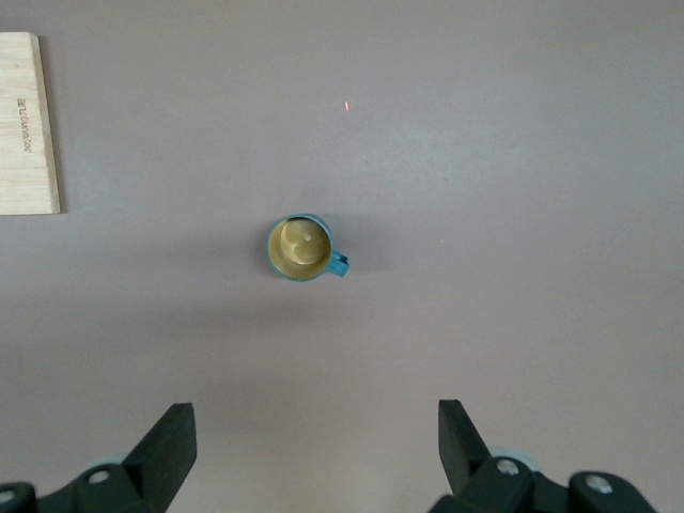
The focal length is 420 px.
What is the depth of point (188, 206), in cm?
58.7
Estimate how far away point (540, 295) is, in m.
0.600
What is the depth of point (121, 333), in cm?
61.6
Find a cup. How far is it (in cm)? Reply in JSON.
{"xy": [300, 248], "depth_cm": 59.2}
